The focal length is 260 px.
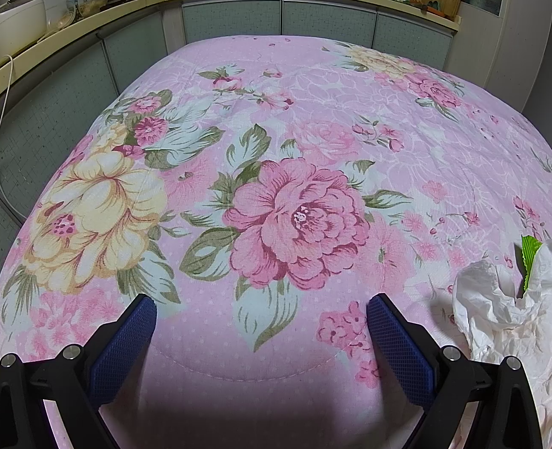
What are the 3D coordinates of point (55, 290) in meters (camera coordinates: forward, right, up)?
(0.099, -0.117, -0.035)

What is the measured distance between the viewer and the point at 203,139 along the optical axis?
16.7 centimetres

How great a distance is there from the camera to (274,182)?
0.482ft

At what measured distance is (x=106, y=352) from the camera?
0.063 m

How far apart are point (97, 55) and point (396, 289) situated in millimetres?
677

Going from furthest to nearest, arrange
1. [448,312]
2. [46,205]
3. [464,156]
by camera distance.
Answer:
[464,156] > [46,205] > [448,312]

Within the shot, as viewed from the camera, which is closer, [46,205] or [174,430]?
[174,430]

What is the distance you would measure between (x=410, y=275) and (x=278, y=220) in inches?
2.88

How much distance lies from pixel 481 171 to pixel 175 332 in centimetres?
25.0

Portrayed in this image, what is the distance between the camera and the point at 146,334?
0.091m

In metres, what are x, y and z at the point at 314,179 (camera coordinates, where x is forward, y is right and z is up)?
(0.150, 0.022, 0.026)

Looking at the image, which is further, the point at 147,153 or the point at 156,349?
the point at 147,153

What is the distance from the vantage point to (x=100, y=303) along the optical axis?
101 millimetres

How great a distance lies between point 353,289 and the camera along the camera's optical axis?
0.371 feet

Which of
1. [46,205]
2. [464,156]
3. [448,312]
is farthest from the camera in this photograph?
[464,156]

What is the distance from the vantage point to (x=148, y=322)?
0.094 metres

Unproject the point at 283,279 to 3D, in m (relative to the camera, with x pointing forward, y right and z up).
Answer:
(0.114, 0.003, -0.024)

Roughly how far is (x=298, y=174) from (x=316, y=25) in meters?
0.950

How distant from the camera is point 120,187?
0.141m

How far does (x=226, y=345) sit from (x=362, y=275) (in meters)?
0.068

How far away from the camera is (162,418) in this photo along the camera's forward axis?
75 mm

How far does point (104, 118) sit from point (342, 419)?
265 mm

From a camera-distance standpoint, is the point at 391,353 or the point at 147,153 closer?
the point at 391,353
